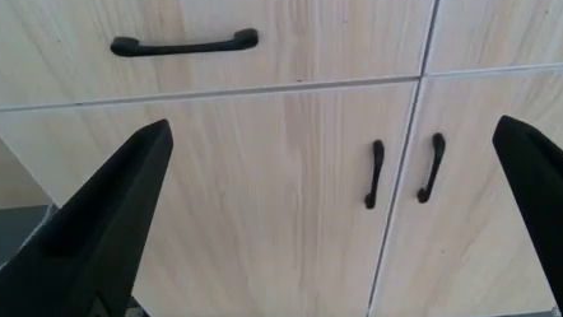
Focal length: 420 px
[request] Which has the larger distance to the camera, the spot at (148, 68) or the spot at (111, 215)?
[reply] The spot at (148, 68).
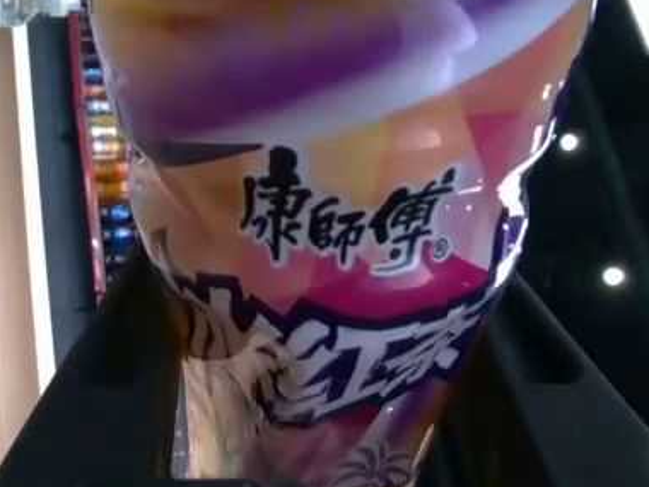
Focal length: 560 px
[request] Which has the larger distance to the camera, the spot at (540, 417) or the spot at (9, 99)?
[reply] The spot at (9, 99).
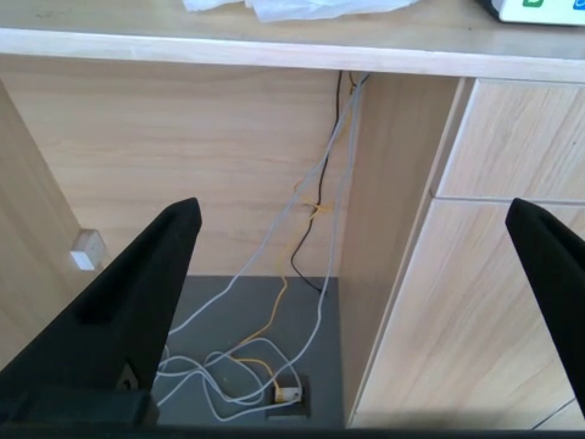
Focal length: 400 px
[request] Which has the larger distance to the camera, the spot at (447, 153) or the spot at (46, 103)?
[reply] The spot at (46, 103).
